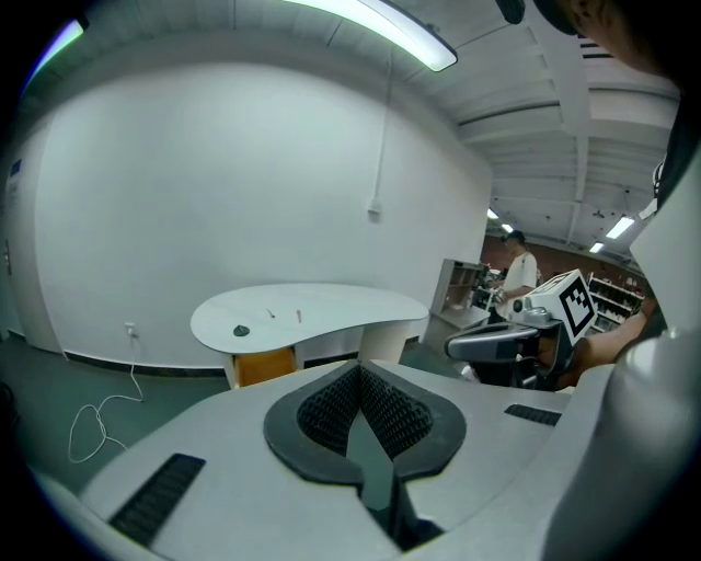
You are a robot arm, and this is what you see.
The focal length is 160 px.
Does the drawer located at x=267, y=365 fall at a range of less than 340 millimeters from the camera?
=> no
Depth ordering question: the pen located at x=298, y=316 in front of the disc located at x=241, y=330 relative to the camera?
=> no
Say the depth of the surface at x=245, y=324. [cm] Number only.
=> 54.7
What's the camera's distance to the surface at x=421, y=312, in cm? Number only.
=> 91.0
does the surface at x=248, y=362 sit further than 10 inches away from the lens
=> yes
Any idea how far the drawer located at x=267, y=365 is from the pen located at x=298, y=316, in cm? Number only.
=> 25.9
